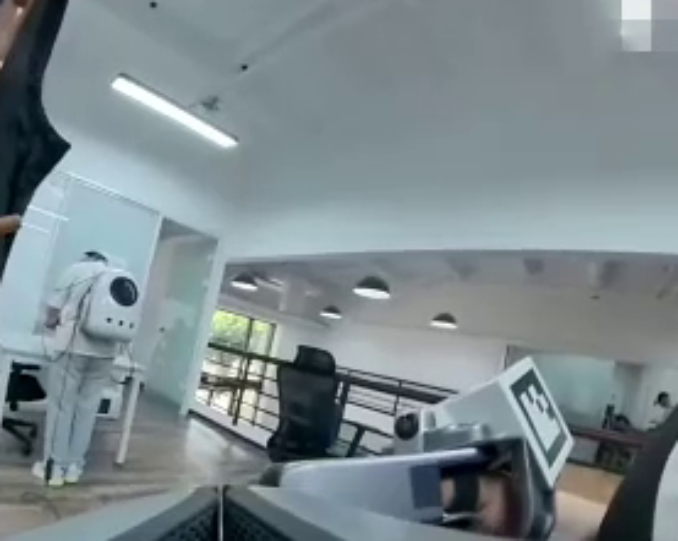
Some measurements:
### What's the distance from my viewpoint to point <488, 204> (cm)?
341.1 centimeters

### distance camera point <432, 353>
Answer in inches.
188.0 inches

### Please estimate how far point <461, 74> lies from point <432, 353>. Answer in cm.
313.2 centimeters

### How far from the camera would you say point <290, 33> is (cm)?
300.0 centimeters

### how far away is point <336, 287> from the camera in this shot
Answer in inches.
216.8 inches

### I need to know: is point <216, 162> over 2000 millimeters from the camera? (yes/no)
yes

